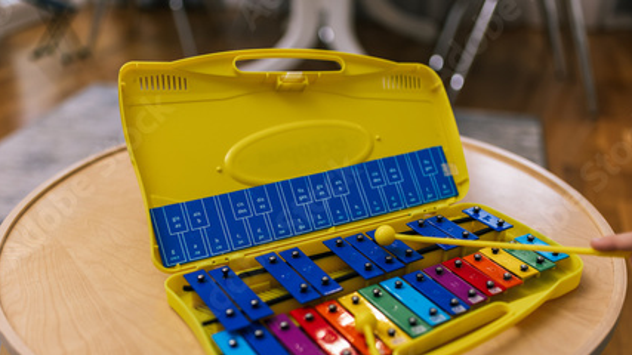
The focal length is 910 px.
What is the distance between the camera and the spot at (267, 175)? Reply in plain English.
Somewhere near 0.963 m.
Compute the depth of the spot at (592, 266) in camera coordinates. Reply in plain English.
Approximately 0.953 m.
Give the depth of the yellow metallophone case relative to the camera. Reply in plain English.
Looks like 0.979 m.
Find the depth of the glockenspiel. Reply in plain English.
Somewhere near 0.970 m.
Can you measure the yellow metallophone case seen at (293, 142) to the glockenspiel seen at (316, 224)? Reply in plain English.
Around 0.092 m.
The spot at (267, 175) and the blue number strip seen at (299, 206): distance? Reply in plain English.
Straight line: 0.048 m.
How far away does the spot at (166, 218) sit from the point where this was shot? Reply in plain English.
Around 0.910 m.
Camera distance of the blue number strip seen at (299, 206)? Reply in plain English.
Depth: 0.964 m.
